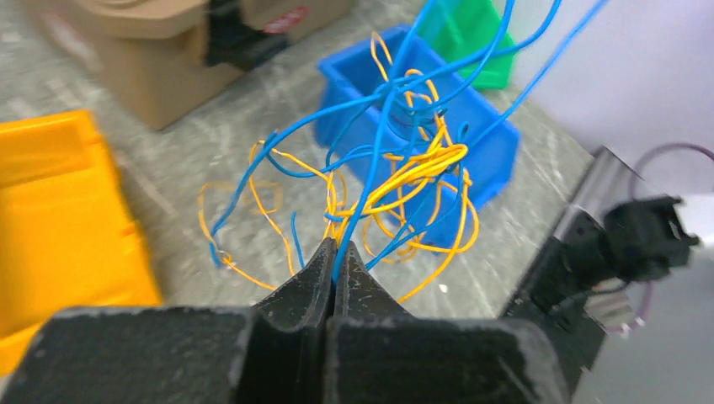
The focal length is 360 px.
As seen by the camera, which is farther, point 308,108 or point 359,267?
point 308,108

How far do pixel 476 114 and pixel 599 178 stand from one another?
0.336 m

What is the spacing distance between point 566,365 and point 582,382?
0.029m

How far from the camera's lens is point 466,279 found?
0.453m

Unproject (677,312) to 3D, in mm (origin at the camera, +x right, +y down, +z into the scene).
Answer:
(485, 163, 542)

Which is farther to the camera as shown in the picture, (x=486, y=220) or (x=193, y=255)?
(x=486, y=220)

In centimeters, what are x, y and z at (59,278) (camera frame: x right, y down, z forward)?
(-26.1, 6.5, 31.6)

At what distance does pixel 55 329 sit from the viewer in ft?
0.109

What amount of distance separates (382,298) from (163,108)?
37.4cm

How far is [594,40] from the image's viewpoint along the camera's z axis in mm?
589

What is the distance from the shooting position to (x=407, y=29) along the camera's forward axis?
0.453 m

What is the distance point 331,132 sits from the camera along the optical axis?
44.1cm

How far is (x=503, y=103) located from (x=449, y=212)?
35.8 cm

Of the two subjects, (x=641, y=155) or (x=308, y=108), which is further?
(x=641, y=155)

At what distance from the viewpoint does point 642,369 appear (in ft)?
1.557

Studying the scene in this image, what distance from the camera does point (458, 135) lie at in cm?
46.7

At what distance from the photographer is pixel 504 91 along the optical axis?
2.141 ft
